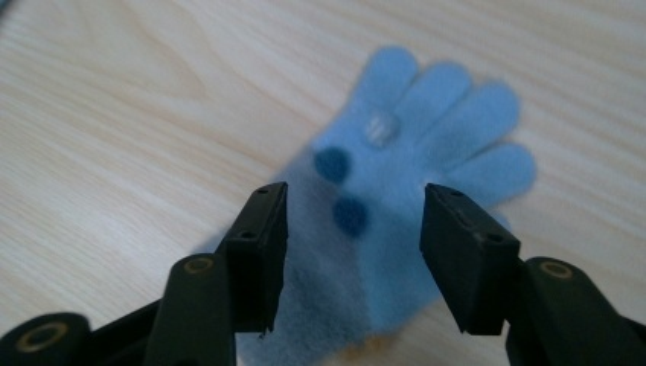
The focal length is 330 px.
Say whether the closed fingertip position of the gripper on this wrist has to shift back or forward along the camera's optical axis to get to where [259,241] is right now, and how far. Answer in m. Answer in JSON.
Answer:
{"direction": "back", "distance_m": 0.043}

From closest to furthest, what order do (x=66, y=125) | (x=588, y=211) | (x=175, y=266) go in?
(x=175, y=266) < (x=588, y=211) < (x=66, y=125)

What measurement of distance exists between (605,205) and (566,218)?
0.015 meters

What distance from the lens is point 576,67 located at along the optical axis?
127 millimetres

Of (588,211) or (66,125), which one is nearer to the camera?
(588,211)

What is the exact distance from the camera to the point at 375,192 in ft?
0.410

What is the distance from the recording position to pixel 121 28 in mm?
144

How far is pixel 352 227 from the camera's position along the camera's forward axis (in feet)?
0.421

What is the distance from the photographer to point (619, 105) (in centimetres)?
12.4

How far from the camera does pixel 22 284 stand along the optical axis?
0.449ft

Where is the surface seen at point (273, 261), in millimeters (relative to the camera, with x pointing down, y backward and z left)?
(19, -79, 12)

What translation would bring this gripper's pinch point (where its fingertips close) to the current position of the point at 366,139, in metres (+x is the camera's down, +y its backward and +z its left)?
(-0.023, -0.016, -0.008)

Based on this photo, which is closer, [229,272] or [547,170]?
[229,272]

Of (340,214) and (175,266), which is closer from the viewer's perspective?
(175,266)

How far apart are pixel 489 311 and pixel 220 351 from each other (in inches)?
2.20

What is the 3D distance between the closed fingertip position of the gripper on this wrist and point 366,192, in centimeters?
1.8

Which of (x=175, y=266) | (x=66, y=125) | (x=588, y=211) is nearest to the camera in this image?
(x=175, y=266)

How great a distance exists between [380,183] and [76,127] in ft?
0.429

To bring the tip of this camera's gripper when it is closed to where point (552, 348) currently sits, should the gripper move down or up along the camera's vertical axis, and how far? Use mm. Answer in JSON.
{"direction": "down", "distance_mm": 19}

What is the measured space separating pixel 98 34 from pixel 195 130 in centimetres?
6.4

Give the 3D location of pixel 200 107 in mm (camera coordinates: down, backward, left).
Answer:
(-31, -138, 51)

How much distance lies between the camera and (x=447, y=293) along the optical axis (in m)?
0.082

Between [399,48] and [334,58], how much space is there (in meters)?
0.026

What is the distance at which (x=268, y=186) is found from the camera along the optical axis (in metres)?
0.098

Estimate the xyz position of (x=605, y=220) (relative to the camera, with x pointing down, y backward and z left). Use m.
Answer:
(0.014, -0.121, -0.104)

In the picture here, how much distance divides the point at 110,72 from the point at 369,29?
4.42 inches

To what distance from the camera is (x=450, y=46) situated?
5.17 inches
